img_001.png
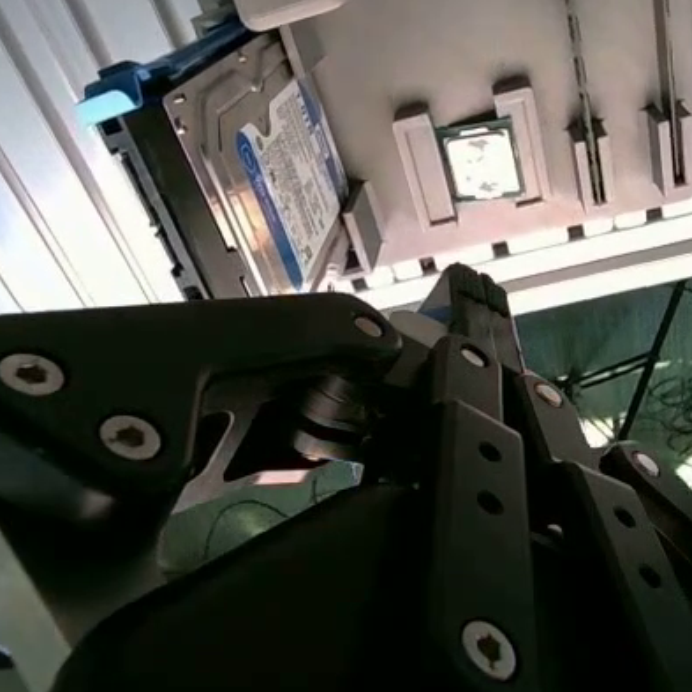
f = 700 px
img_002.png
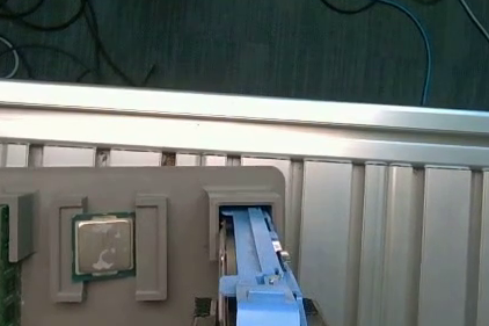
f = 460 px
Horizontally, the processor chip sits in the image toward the left.
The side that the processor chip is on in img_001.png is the right.
